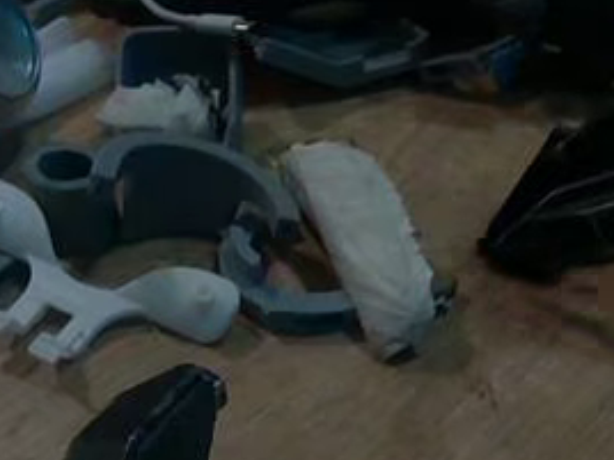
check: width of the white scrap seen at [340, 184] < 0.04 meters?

yes

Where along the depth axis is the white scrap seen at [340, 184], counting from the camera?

Approximately 306 millimeters.

